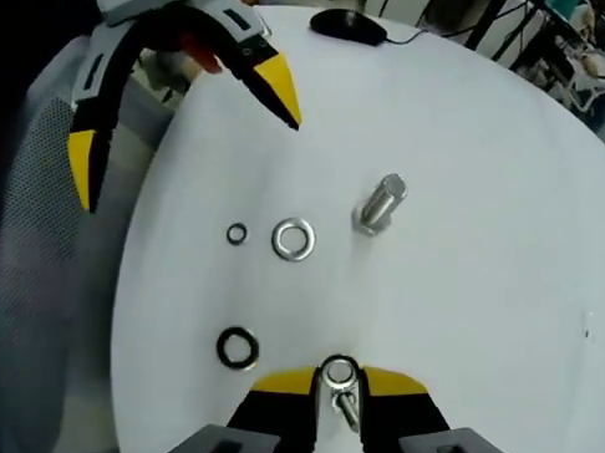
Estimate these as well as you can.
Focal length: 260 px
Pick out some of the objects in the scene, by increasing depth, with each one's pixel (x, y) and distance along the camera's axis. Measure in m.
- small metal bolt: [345, 401]; 0.174 m
- small metal bolt: [371, 218]; 0.199 m
- silver metal washer: [301, 224]; 0.215 m

